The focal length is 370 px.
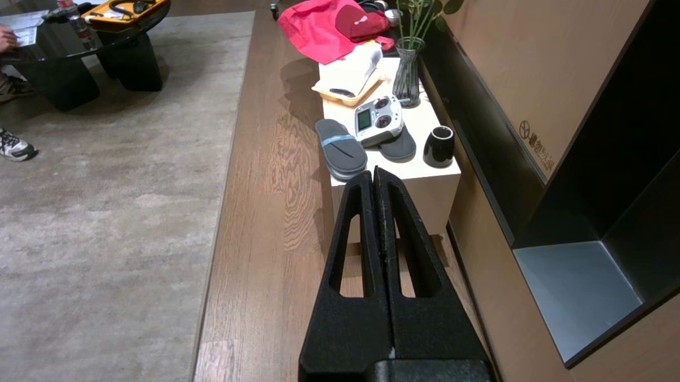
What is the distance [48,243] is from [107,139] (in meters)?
0.654

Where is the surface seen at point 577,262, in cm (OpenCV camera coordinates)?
(61.0, 18.4, 91.8)

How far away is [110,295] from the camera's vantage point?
1264mm

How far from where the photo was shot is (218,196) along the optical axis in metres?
1.571

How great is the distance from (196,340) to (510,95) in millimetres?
1172

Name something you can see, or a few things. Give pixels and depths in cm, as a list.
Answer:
- black cup (438, 145): 105.8 cm
- low white cabinet (427, 187): 110.5 cm
- pink bag (314, 26): 162.5 cm
- white remote control (378, 118): 114.0 cm

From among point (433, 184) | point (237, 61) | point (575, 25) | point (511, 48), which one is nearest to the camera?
point (575, 25)

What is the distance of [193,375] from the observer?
1.078 metres

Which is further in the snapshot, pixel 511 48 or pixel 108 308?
pixel 108 308

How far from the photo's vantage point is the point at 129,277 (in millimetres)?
1313

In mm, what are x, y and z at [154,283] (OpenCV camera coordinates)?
(-667, 332, 1291)

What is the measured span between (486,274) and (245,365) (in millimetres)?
785

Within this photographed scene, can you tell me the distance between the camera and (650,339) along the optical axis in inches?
21.72

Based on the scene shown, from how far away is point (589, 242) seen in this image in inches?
38.57

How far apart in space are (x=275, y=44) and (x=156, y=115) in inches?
38.60

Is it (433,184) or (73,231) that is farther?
(73,231)

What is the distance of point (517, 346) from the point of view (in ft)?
3.130

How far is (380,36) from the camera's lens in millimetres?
1648
